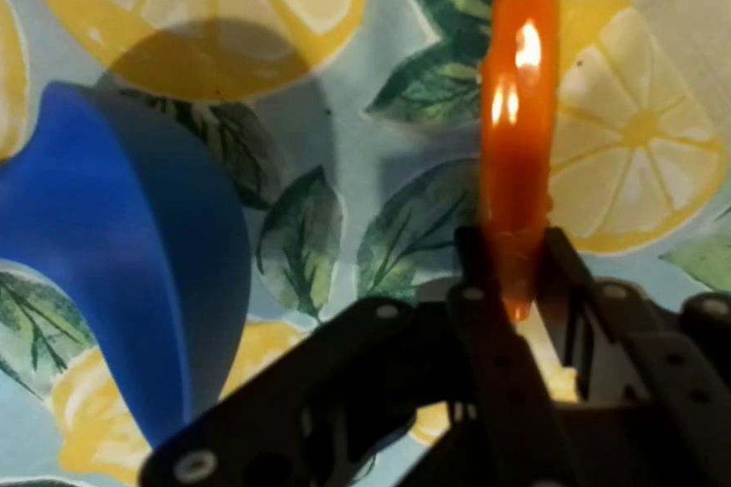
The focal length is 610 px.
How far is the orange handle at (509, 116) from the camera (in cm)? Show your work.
Real span ≈ 1.8 cm
Endpoints: (481, 115), (554, 118)
Span in the image = sqrt((554 - 481)^2 + (118 - 115)^2) = 73 px
Distance = focal length * real span / span in the image = 610 * 1.8 / 73 = 15.0 cm
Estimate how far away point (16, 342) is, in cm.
17.4
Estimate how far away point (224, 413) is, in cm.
9.2
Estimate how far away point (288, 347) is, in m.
0.182
